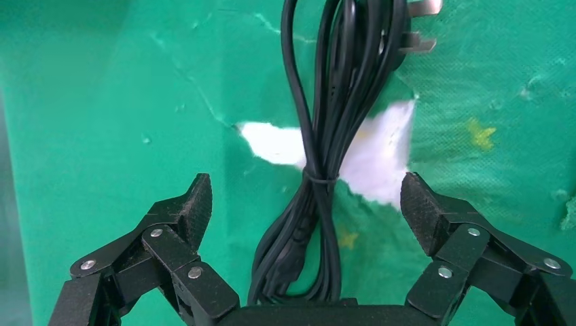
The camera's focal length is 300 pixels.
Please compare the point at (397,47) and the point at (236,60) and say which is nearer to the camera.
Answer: Of the point at (397,47) and the point at (236,60), the lower depth value goes to the point at (397,47).
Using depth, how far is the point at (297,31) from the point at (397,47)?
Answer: Between the point at (297,31) and the point at (397,47), the distance is 5.9 cm.
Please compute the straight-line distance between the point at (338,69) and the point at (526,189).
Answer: A straight line from the point at (338,69) to the point at (526,189) would be 12.3 cm long.
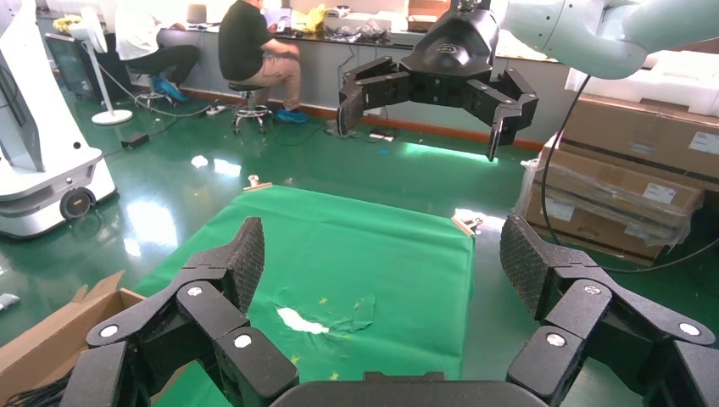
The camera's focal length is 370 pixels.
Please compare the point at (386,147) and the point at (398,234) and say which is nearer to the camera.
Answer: Of the point at (386,147) and the point at (398,234), the lower depth value goes to the point at (398,234).
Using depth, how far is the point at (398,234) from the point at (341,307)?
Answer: Between the point at (398,234) and the point at (341,307), the distance is 24.3 cm.
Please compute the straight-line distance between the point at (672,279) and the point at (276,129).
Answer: A straight line from the point at (672,279) to the point at (276,129) would be 297.4 cm long.
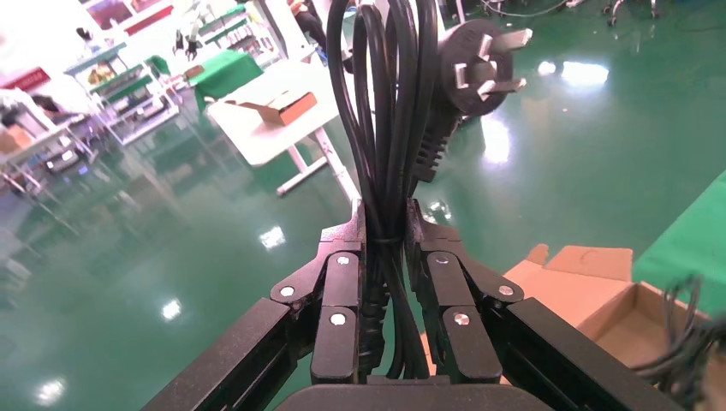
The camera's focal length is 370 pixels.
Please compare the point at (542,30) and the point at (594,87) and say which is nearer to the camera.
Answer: Of the point at (542,30) and the point at (594,87), the lower depth value goes to the point at (594,87).
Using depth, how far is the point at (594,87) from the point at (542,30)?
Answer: Between the point at (594,87) and the point at (542,30), the distance is 106.6 cm.
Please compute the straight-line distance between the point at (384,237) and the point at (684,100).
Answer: A straight line from the point at (384,237) to the point at (684,100) would be 230.2 cm long.
